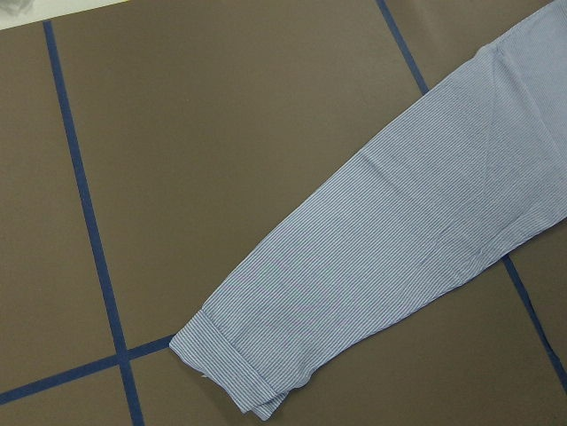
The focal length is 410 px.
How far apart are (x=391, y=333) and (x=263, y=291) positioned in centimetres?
13.3

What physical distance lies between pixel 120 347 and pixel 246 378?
122 millimetres

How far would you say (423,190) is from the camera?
17.75 inches

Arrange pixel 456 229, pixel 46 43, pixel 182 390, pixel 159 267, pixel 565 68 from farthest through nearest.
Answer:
1. pixel 565 68
2. pixel 46 43
3. pixel 456 229
4. pixel 159 267
5. pixel 182 390

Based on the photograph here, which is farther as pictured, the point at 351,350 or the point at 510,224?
the point at 510,224

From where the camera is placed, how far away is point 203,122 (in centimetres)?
45.8

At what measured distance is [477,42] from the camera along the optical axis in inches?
20.28

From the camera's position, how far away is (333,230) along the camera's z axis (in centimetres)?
42.9

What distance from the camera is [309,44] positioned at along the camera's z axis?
1.627 feet

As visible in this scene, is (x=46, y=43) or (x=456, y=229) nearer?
(x=456, y=229)

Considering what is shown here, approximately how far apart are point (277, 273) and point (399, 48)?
31.4 cm

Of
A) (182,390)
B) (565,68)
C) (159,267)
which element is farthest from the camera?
(565,68)

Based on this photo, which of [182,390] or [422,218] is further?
[422,218]

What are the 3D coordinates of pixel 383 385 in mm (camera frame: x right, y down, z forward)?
(95, 162, 393)

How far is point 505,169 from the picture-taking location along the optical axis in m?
0.466

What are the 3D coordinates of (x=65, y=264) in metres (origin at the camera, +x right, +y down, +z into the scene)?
(-0.215, 0.048, 0.405)

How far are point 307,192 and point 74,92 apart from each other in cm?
28.1

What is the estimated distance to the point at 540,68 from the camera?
509 mm

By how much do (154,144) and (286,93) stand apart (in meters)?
0.159

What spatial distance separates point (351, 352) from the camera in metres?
0.400

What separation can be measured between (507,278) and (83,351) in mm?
428

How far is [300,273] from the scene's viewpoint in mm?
416

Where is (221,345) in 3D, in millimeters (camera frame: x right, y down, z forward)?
(-59, 123, 390)
